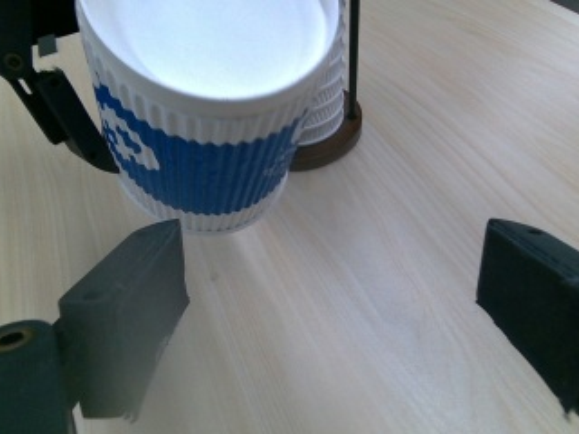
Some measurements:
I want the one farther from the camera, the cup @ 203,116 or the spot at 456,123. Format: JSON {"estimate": "spot at 456,123"}
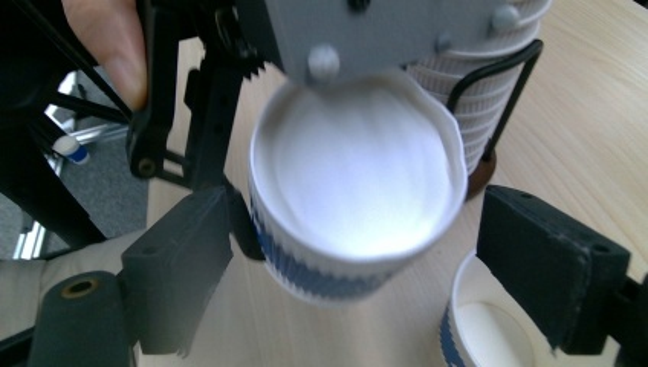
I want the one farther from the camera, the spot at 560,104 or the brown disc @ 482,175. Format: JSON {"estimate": "spot at 560,104"}
